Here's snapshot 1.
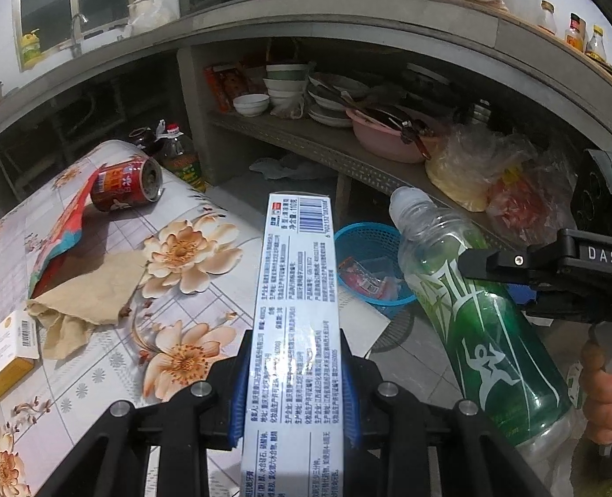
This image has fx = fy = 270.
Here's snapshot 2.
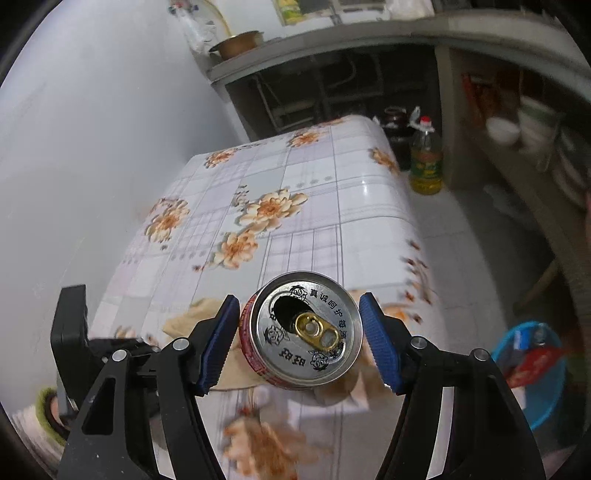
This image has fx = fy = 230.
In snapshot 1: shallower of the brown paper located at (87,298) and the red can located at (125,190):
The brown paper
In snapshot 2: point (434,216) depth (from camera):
0.808 meters
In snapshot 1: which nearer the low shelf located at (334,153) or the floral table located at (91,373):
The floral table
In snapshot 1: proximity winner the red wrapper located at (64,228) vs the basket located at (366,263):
The red wrapper
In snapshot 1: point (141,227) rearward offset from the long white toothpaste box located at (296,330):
0.189 meters
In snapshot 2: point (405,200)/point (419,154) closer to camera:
Point (405,200)
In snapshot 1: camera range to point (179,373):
0.171 meters
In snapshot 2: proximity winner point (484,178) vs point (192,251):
Point (192,251)
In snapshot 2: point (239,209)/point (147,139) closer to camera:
Point (239,209)
